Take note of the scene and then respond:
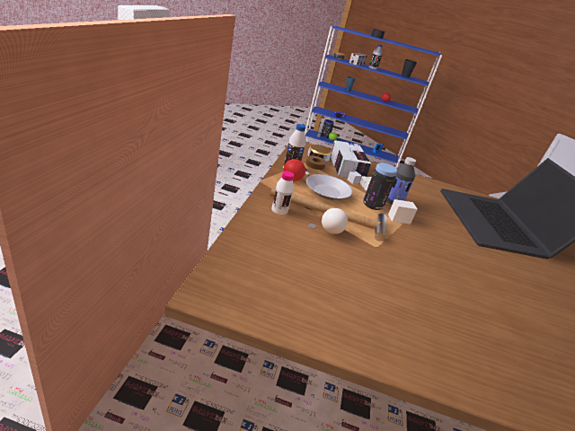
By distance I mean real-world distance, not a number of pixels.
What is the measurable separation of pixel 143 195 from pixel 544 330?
106.9 centimetres

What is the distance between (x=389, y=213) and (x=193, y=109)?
719 millimetres

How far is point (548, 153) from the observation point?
2272mm

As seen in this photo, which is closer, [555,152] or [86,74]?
[86,74]

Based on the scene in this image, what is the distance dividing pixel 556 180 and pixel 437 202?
0.369 metres

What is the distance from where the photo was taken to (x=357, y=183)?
126.7 centimetres

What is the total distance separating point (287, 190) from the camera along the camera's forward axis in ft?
3.157

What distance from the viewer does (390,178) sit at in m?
1.072

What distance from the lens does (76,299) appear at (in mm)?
931

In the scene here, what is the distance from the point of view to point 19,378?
124.0cm

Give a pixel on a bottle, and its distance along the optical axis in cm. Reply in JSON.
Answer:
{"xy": [283, 193], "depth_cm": 96.6}

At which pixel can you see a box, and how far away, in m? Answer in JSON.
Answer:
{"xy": [349, 159], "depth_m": 1.260}

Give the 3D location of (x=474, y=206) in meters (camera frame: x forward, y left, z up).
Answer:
(1.285, -0.643, 0.032)

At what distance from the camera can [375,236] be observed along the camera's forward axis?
985 mm

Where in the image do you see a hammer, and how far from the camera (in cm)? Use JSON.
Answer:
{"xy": [351, 217], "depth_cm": 102.6}

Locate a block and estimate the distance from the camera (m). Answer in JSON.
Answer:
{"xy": [402, 211], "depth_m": 1.076}

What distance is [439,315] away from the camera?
79.4 centimetres

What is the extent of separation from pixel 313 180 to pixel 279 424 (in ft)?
2.770

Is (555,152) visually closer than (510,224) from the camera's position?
No

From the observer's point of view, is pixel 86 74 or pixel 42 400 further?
pixel 42 400

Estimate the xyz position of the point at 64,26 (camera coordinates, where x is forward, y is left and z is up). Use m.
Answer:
(0.646, 0.385, 0.326)
